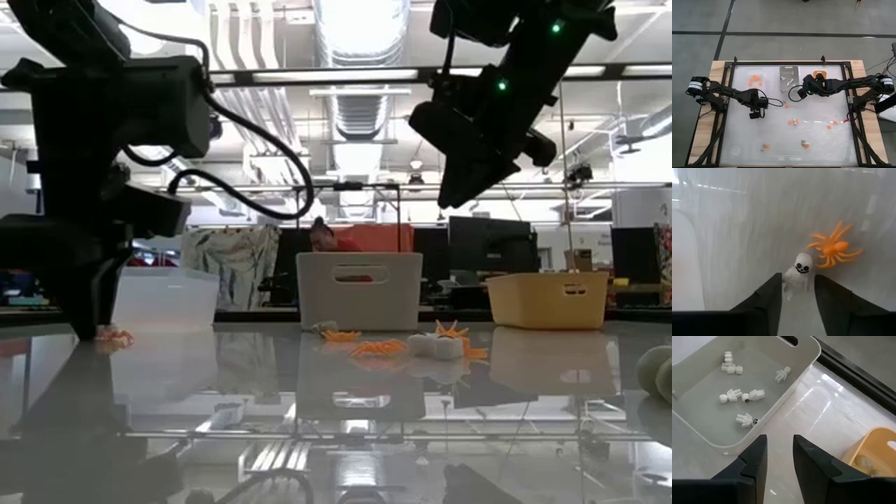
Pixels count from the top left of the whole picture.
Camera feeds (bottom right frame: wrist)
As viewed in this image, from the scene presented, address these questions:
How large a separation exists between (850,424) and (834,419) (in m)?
0.03

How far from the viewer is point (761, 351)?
302 mm

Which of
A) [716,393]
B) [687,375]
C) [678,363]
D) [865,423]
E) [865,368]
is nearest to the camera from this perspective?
[678,363]

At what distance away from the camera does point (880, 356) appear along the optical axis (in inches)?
67.90

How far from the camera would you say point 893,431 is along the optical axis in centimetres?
22.7

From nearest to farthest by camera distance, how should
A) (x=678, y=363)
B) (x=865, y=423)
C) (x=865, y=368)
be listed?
(x=678, y=363) < (x=865, y=423) < (x=865, y=368)

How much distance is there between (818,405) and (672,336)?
28.8 cm

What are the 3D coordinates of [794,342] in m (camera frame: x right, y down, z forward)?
(0.017, -0.132, 0.290)

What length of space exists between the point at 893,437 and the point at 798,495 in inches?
5.65

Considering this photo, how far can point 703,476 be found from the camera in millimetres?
212

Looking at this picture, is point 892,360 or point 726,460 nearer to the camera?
point 726,460

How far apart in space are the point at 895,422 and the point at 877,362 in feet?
5.31

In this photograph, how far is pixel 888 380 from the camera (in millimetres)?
1611

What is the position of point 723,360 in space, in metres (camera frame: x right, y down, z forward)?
(-0.102, -0.100, 0.278)

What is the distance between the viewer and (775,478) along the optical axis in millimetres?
232

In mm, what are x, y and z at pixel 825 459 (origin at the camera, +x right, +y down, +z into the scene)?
(18, 17, 76)

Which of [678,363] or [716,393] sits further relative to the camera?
[716,393]

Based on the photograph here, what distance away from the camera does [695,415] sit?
23.7 centimetres

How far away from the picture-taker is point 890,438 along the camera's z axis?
0.772 ft

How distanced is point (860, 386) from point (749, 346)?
0.21m

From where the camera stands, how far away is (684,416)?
0.762ft

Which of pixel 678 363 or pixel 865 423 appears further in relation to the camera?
pixel 865 423

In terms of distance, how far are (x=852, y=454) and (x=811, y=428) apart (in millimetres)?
78
